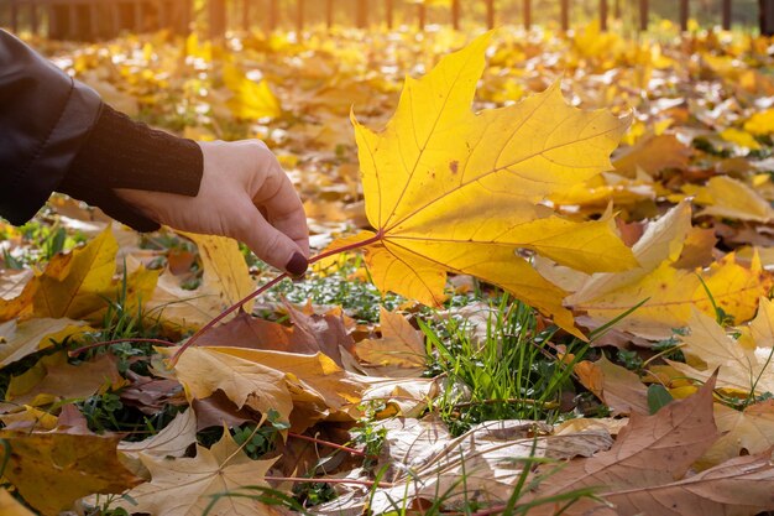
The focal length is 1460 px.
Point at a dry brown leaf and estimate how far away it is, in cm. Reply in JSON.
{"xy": [271, 382], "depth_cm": 76.8}
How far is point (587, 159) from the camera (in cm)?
74.0
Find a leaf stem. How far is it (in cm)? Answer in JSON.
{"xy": [263, 288], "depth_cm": 78.9}
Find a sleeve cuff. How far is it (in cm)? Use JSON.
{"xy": [131, 166], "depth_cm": 83.4}
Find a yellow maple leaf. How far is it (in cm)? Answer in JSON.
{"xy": [482, 187], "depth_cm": 76.7}
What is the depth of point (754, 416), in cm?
74.9
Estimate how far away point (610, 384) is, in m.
0.811
